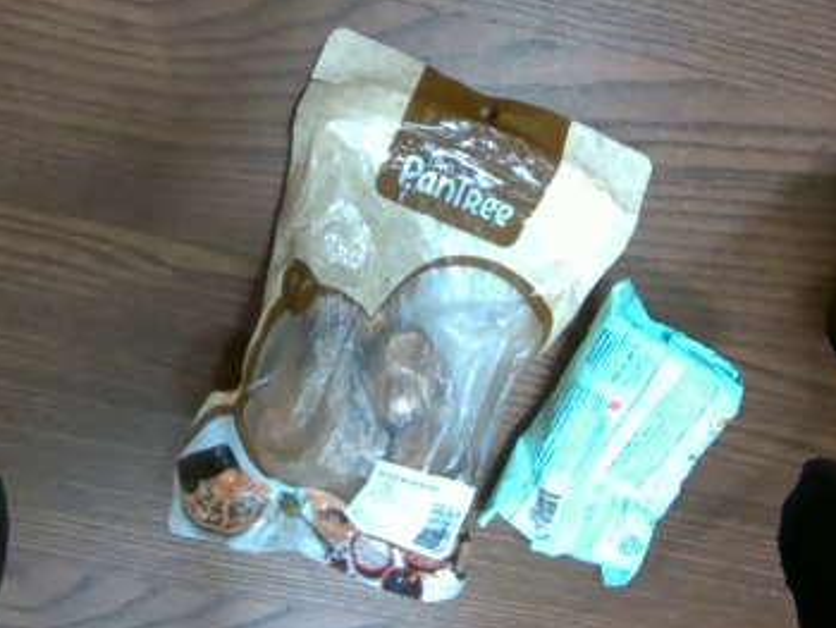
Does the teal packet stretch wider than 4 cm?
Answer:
yes
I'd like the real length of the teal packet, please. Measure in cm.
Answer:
11.6
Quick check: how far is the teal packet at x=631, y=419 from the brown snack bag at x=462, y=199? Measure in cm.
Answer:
12.2
